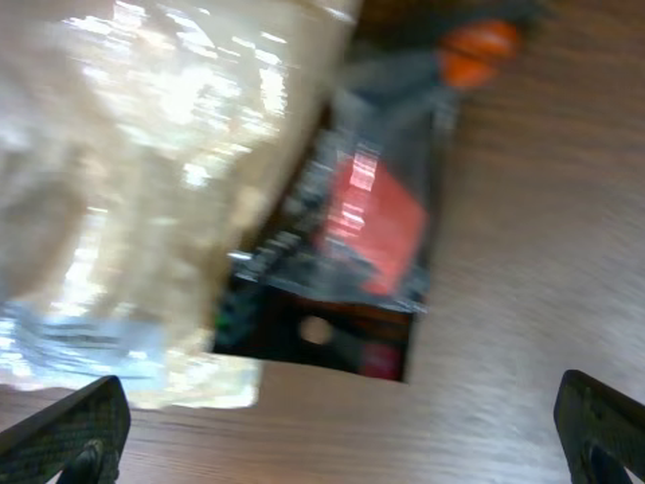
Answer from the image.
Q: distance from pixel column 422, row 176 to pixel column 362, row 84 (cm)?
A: 3.5 cm
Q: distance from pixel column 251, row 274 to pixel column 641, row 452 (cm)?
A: 12.1 cm
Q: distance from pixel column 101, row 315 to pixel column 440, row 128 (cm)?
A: 12.9 cm
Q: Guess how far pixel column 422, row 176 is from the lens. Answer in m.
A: 0.133 m
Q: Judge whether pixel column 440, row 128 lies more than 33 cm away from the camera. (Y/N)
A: N
